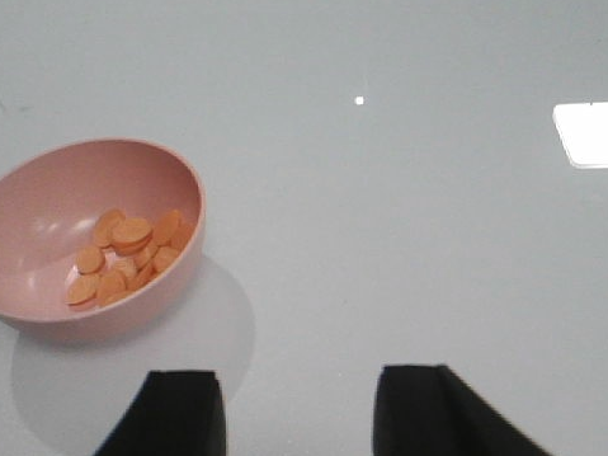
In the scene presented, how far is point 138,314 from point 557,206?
26.2cm

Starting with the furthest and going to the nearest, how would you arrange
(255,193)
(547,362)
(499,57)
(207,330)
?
(499,57) > (255,193) > (207,330) > (547,362)

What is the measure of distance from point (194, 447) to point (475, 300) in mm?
283

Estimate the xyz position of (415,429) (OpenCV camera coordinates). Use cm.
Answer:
(1.8, 3.2, 10.0)

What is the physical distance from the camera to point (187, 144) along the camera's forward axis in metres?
0.46

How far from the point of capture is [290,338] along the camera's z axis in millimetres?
338

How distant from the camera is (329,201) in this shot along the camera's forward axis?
40.8cm

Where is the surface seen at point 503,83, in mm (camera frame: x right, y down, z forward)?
(151, -110, 485)

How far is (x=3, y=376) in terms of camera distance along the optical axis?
331 millimetres

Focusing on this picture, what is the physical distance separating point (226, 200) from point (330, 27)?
22.7 centimetres

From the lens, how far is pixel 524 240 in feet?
1.24

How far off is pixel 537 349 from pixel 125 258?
233 millimetres

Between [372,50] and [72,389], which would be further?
[372,50]

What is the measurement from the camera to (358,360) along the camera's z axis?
0.33 m

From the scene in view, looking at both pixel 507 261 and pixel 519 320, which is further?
pixel 507 261

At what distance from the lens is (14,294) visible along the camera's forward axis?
1.068 feet

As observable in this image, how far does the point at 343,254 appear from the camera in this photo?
14.81 inches

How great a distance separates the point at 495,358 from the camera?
324 mm

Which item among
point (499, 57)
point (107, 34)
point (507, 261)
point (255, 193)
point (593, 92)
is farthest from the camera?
point (107, 34)

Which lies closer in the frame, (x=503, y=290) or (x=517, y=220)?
(x=503, y=290)

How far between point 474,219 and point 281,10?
0.985 feet

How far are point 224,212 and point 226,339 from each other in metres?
0.10

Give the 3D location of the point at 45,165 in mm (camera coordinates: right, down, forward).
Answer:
(-148, -35, 355)
